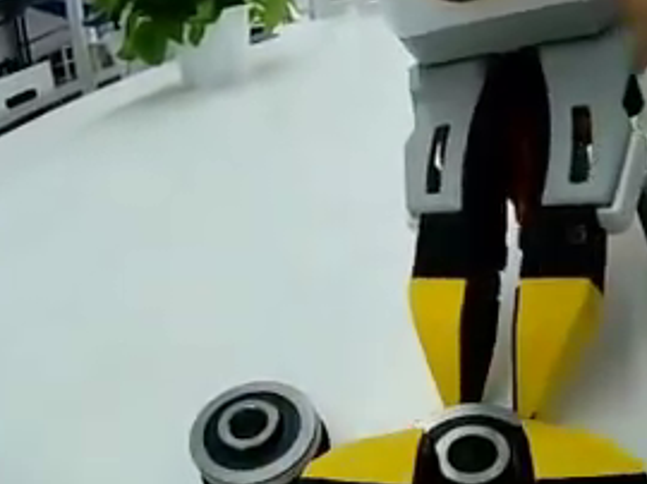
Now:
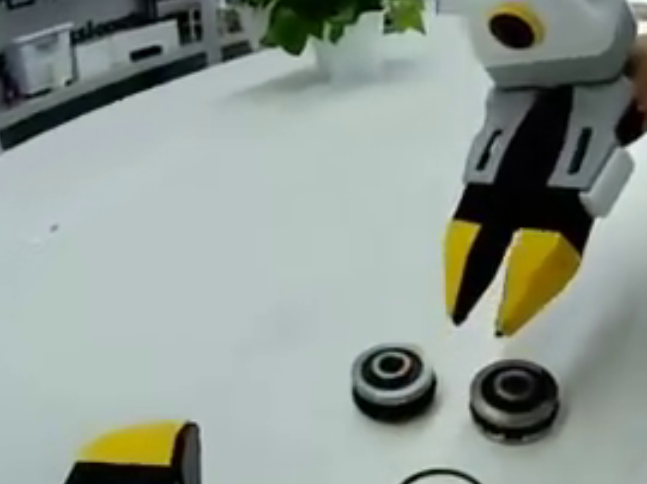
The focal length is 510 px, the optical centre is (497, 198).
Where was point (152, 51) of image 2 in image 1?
[26, 96]
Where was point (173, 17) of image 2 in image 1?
[46, 59]
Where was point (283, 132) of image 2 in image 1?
[140, 145]
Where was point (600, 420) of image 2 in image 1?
hidden
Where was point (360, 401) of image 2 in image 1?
out of view
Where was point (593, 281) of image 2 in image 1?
hidden
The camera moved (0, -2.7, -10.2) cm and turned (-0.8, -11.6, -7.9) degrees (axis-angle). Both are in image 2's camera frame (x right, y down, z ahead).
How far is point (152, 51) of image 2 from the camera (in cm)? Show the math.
Same point in image 1: (26, 96)
Lens distortion: too large to triangulate
Depth by eye ≈ 202.1 cm
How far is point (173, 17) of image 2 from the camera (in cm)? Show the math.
Same point in image 1: (46, 59)
Lens distortion: too large to triangulate
Depth by eye ≈ 219.2 cm
